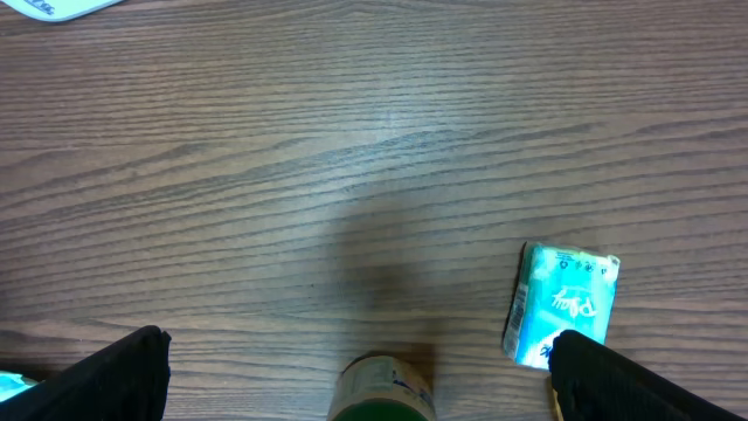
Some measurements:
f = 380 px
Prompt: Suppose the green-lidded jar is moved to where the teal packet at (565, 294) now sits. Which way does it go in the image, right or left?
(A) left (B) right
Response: B

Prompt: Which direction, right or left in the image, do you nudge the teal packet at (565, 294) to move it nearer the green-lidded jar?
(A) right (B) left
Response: B

